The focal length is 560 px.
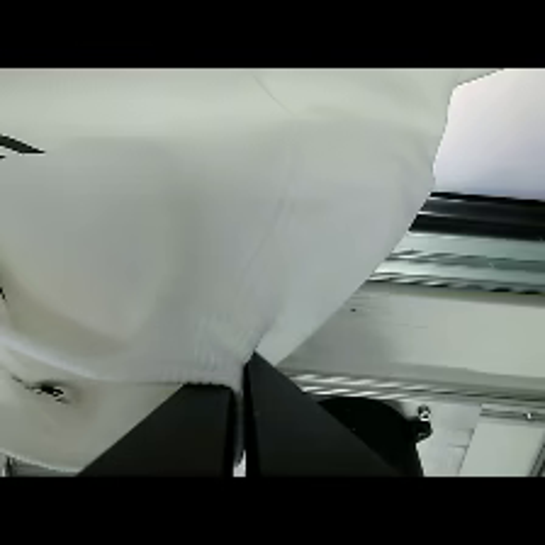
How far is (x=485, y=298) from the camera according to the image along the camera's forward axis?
397 mm

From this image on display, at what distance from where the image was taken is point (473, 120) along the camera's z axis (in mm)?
335

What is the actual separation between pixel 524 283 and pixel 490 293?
0.023 meters

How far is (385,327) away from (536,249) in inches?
4.45

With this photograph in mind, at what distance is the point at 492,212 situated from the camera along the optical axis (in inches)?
14.36

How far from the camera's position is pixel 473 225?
0.370 metres

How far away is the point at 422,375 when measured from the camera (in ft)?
1.423

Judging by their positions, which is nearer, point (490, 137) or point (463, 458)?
point (490, 137)

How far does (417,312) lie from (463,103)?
0.485 feet

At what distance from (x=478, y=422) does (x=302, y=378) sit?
0.481ft

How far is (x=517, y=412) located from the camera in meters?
0.439

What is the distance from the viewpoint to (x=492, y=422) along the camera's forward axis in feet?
1.464

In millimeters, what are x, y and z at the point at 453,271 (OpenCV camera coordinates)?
(152, -20, 388)

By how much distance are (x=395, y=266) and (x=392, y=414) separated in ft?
0.411

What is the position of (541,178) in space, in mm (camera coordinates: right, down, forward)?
(191, -76, 351)

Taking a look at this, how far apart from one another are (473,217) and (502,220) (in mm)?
19

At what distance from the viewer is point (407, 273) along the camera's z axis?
39.2cm

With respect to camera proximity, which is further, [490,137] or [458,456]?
[458,456]

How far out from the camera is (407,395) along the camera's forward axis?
0.439m

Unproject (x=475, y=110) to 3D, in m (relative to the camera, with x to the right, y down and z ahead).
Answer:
(0.142, -0.112, 0.332)
